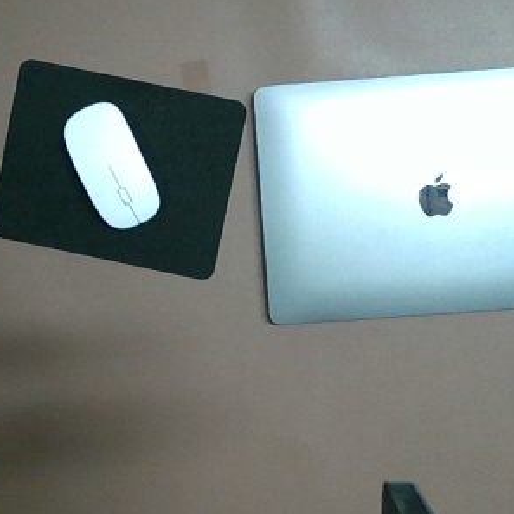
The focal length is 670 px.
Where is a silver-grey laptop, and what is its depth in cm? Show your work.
Position in the image: (426, 194)
Edge pixels: (426, 76), (443, 312)
Size in pixels = √((443 − 426)² + (312 − 76)²) = 237 px
Actual size ≈ 20.9 cm
Depth = focal length × actual size ÷ size in pixels = 670 × 20.9 ÷ 237 = 59.1 cm
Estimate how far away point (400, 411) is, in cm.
61.3
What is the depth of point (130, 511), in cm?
62.7
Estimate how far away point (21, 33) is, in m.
0.60
